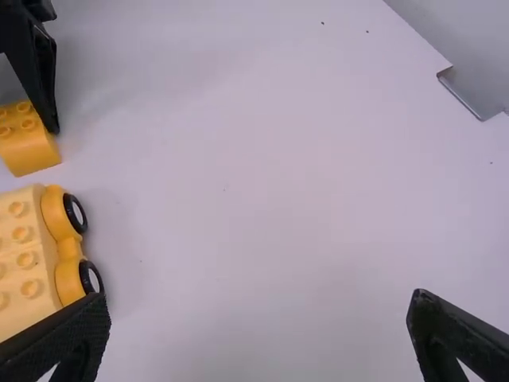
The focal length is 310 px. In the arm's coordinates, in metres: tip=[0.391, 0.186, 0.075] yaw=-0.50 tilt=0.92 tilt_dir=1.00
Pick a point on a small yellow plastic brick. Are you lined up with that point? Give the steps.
Small yellow plastic brick: pixel (29, 150)
Where the gripper would land if it went straight down: (242, 331)
Gap right in the image ≈ -0.155 m
Gap up in the image ≈ 0.115 m
Image right, in the arm's axes = (cos(yaw), sin(yaw)) = (cos(-0.50), sin(-0.50)) = (0.878, -0.479)
Image up, in the arm's axes = (-sin(yaw), cos(yaw)) = (0.479, 0.878)
Move = gap right × image right + gap up × image up = -0.155 × (0.878, -0.479) + 0.115 × (0.479, 0.878) = (-0.081, 0.175) m
Goal = tip + move = (0.391, 0.186) + (-0.081, 0.175) = (0.310, 0.361) m
Distance to move = √((-0.081)² + 0.175²) = 0.193 m
Lined up (within 0.02 m)? 0.193 ≥ 0.02, so no
